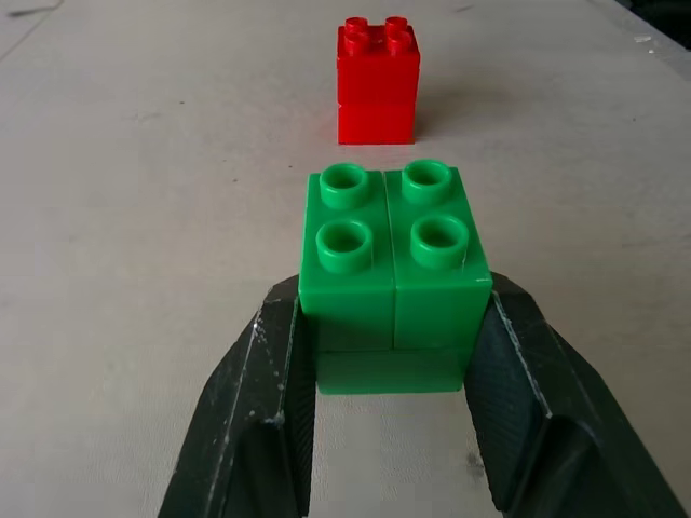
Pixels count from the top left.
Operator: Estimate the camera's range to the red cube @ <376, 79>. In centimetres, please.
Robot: around 17 cm
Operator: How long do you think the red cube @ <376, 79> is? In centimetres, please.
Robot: around 5 cm
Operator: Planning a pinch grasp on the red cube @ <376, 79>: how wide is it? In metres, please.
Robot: around 0.03 m
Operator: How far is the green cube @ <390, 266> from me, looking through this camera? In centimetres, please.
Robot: around 7 cm
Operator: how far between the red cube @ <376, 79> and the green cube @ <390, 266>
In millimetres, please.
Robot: around 119 mm
